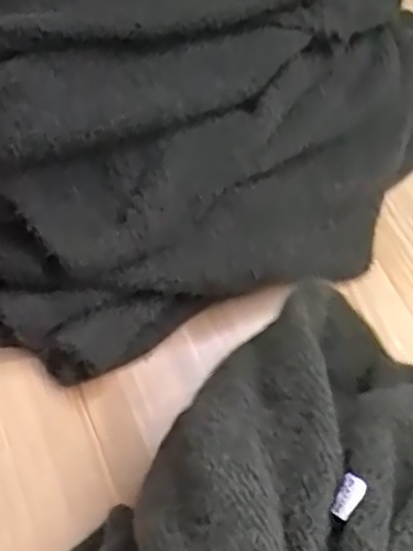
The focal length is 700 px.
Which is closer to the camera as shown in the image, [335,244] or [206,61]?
[206,61]

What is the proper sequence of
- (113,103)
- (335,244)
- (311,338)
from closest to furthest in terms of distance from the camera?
1. (311,338)
2. (113,103)
3. (335,244)

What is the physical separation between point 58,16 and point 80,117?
0.258 ft

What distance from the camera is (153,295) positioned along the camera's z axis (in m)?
0.602

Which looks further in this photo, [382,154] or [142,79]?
[382,154]

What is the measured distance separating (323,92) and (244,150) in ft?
0.480

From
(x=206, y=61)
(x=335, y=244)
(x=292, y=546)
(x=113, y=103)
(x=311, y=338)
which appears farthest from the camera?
(x=335, y=244)

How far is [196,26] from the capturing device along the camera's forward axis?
61.8 cm

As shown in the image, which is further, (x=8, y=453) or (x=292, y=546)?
(x=8, y=453)

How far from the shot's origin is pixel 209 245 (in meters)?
0.600

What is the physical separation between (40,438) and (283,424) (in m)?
0.226

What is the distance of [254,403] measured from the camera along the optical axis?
0.471 m

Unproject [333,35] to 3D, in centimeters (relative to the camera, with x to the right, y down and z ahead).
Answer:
(11.4, -22.1, 69.0)

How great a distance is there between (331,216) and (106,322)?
25.3cm

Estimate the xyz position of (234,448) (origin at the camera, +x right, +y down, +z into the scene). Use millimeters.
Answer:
(17, 108, 434)

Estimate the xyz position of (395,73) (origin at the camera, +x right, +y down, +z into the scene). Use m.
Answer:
(0.189, -0.204, 0.765)

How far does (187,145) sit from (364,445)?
0.295 meters

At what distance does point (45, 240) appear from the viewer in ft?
1.857

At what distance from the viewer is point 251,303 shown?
2.149 feet

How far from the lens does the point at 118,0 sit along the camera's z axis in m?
0.589

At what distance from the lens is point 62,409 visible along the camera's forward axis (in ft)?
1.936

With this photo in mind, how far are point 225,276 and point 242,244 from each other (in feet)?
0.112

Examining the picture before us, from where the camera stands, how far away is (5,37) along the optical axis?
53.9 centimetres
